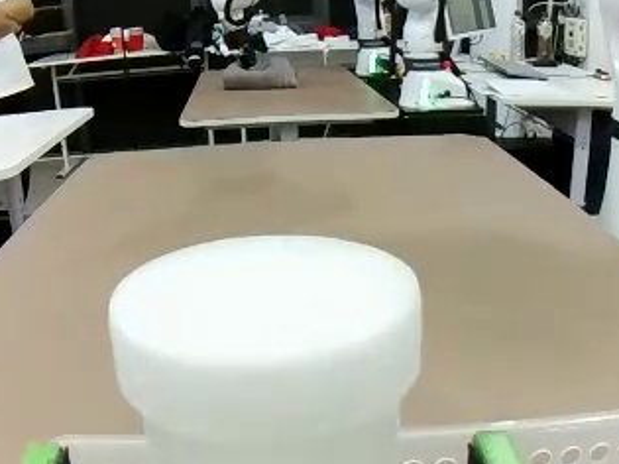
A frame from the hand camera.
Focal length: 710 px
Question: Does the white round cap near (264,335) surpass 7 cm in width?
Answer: No.

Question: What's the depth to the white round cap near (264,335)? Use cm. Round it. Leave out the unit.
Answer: 10

